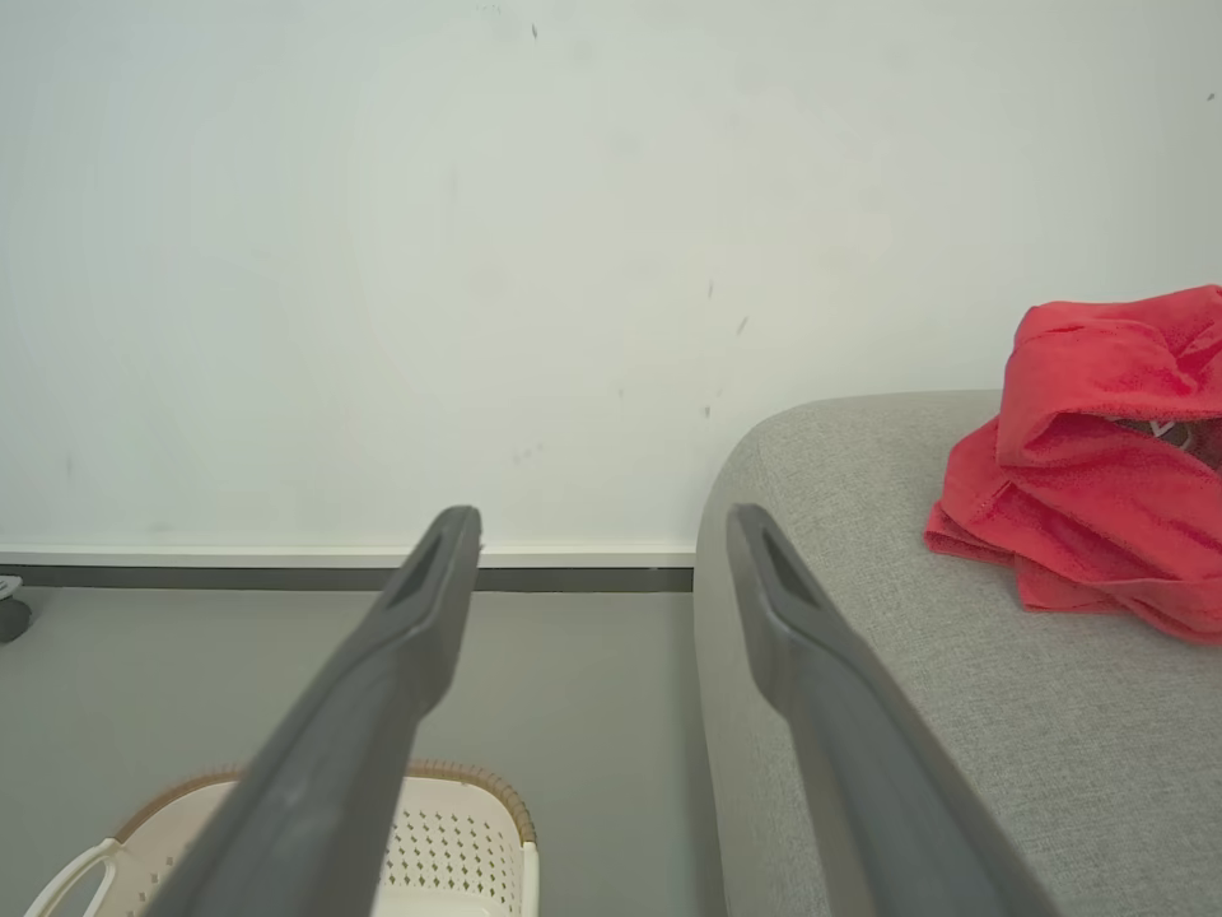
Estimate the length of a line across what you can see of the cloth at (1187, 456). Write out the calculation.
True size ≈ 14.4 cm
Opposite edges: (1154, 625), (1221, 288)
Size in pixels = √((1221 − 1154)² + (625 − 288)²) = 344 px
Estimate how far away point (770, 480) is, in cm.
42.6
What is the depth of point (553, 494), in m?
0.71
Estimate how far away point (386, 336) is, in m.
0.62
